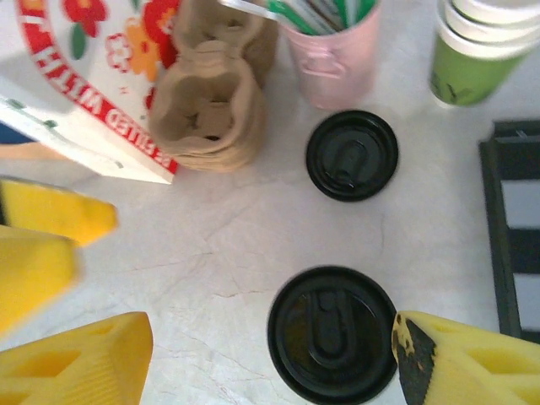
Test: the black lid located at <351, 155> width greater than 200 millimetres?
No.
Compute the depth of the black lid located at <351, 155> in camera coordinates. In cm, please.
33.9 centimetres.
